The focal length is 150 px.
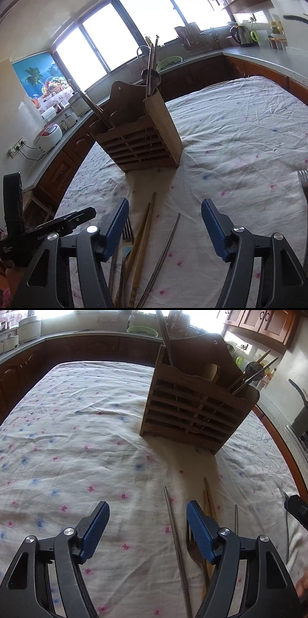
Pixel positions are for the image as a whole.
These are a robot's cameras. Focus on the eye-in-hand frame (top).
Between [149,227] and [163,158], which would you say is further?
[163,158]

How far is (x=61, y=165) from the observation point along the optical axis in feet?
3.302

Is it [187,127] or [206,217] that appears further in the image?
[187,127]

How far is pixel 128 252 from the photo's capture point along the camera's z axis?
0.184 metres

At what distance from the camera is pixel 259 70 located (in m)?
0.494

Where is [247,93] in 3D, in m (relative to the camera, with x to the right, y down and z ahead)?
(0.278, -0.187, 0.347)

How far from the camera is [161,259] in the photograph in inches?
6.16

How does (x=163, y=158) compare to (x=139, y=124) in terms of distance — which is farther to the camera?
(x=163, y=158)

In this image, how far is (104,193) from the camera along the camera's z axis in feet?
1.072

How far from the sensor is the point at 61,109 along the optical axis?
1.654 metres

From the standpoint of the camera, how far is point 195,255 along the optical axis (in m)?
0.141

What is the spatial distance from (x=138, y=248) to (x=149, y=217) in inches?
2.13

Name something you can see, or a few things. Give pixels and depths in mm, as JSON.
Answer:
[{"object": "steel fork", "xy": [127, 231], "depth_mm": 214}]

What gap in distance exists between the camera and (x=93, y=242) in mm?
62

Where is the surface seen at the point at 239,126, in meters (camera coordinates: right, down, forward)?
(0.179, -0.060, 0.268)

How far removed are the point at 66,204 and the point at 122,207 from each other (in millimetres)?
403

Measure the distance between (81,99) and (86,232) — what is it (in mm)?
1885

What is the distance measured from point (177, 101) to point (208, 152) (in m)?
0.316
